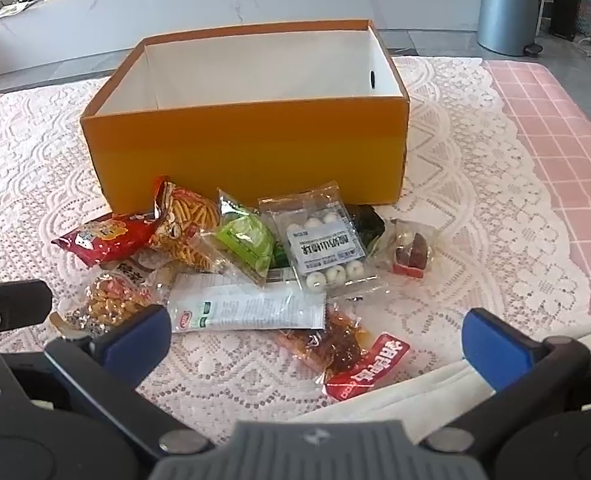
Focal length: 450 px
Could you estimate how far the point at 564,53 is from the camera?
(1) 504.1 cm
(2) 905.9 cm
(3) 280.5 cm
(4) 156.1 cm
4
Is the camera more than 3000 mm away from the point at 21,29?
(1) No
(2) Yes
1
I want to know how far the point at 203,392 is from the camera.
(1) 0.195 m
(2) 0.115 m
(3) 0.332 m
3
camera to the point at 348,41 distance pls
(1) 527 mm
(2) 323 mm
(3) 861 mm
1
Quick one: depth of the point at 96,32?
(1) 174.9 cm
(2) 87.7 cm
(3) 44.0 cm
1
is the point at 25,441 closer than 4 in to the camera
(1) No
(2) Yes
2
